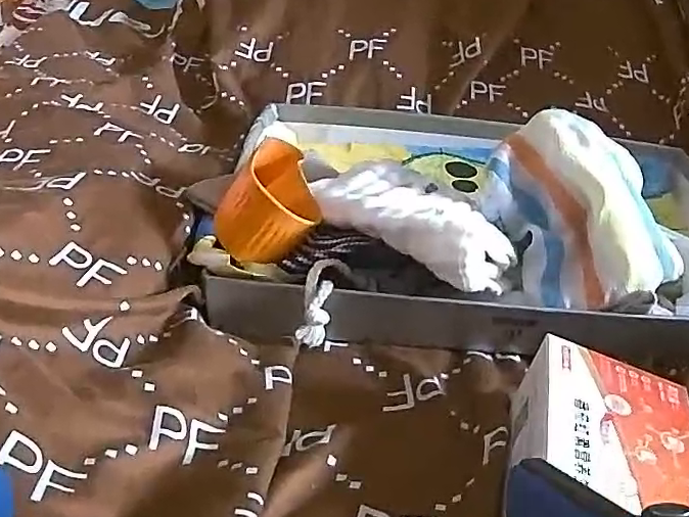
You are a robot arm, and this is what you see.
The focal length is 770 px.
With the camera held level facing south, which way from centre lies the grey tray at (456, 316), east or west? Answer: west
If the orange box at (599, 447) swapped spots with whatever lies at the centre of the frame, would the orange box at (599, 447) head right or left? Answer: left
